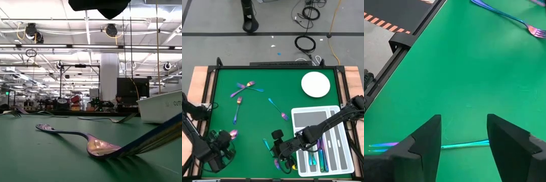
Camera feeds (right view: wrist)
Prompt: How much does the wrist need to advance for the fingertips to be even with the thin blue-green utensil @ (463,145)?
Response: 8.3 centimetres

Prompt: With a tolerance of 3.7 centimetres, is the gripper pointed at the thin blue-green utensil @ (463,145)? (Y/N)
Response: N

